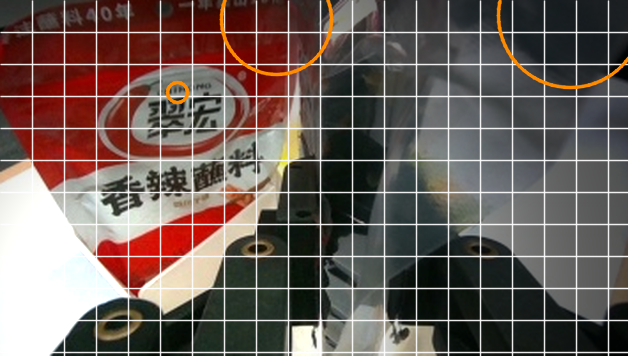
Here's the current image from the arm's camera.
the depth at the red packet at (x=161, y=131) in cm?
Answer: Maybe 22.5 centimetres.
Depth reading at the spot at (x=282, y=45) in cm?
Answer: The depth is 22.4 centimetres.
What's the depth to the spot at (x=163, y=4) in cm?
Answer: The depth is 17.9 centimetres.
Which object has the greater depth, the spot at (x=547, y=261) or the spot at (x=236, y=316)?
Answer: The spot at (x=547, y=261) is the more distant one.
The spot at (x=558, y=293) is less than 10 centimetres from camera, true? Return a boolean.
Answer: false
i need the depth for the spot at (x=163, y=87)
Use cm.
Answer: Somewhere near 20.6 centimetres.
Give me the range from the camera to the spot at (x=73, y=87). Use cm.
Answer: Around 18.0 centimetres.
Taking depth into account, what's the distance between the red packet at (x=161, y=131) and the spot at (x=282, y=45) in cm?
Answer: Best guess: 8.7 centimetres.
